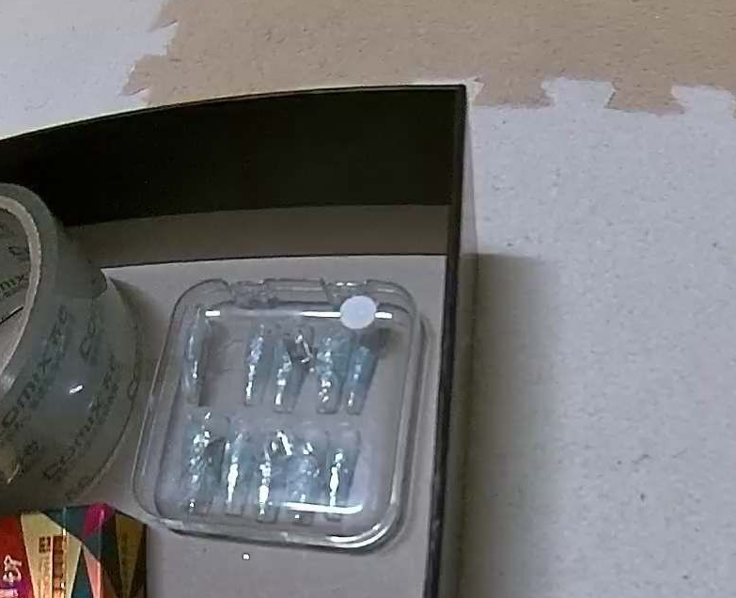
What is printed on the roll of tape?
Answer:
Repeated Comix lettering
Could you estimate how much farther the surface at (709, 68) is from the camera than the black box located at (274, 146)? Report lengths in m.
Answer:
0.070 m
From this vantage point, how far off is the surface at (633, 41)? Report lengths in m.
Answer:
0.245 m
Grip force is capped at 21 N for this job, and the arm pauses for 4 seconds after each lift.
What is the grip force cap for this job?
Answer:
The grip force is capped at 21 N.
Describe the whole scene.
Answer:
An open box with dark inner walls holds a roll of tape, a clear plastic case and part of a colourful patterned package. The clear case contains two rows of shiny, pale blue pieces that look like false nails. Around the box are pale grey and tan mats with interlocking edges.
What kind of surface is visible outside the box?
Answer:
It is a speckled surface of pale grey and tan mats with interlocking, puzzle-like edges.
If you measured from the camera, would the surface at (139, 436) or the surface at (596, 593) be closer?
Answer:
the surface at (596, 593)
